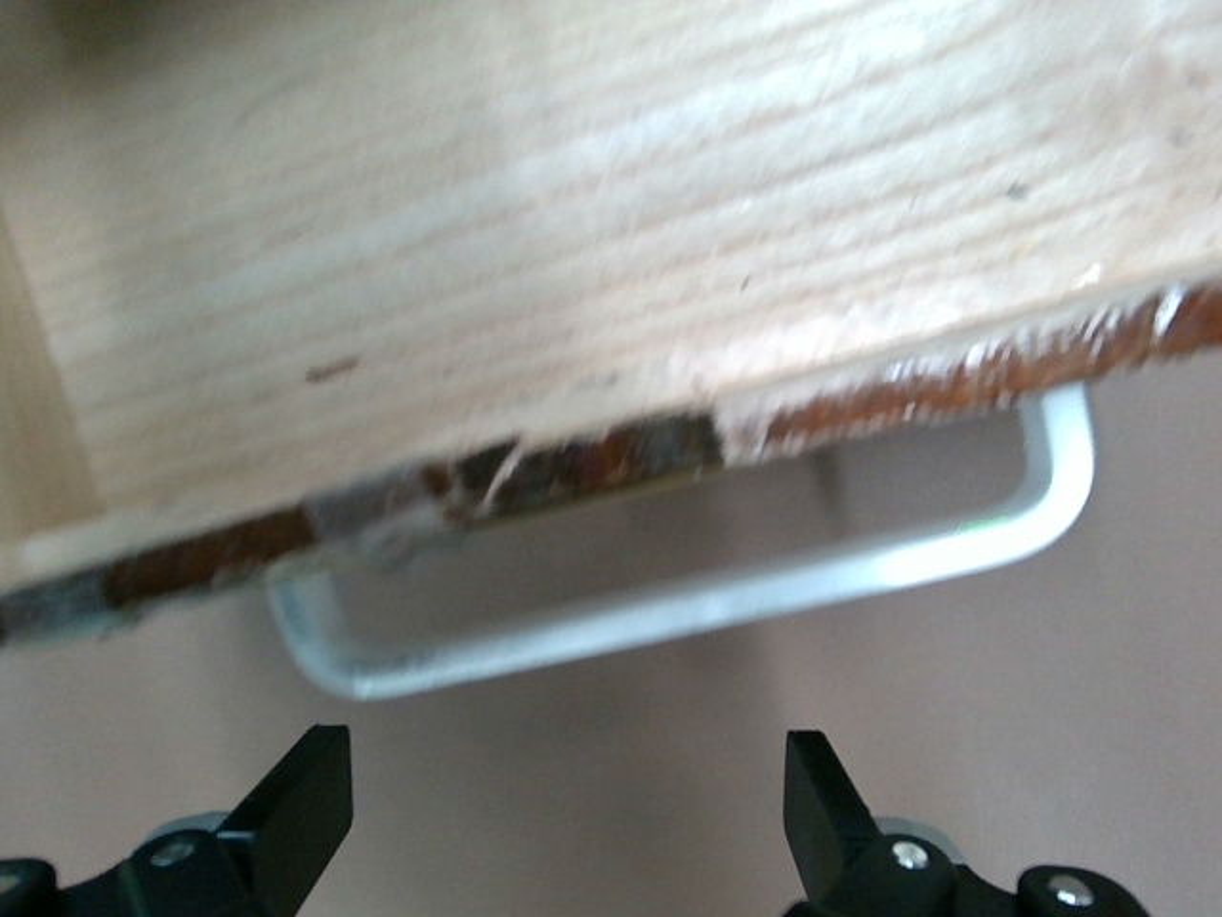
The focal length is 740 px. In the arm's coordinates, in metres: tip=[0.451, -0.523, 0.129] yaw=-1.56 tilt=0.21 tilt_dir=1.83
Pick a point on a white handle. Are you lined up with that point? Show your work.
White handle: pixel (350, 667)
Where the gripper would land: (661, 573)
Error right in the image ≈ -0.051 m
Error up in the image ≈ 0.017 m (as if seen from straight overhead; perspective puts the point's pixel below the landing spot)
Image right, in the arm's axes = (cos(yaw), sin(yaw)) = (cos(-1.56), sin(-1.56)) = (0.011, -1.000)
Image up, in the arm's axes = (-sin(yaw), cos(yaw)) = (1.000, 0.011)
Move = error right × image right + error up × image up = -0.051 × (0.011, -1.000) + 0.017 × (1.000, 0.011) = (0.016, 0.051) m
New position = tip + move = (0.451, -0.523) + (0.016, 0.051) = (0.467, -0.472) m
Distance to move = √(0.016² + 0.051²) = 0.053 m
Lined up (within 0.02 m)? 0.053 ≥ 0.02, so no
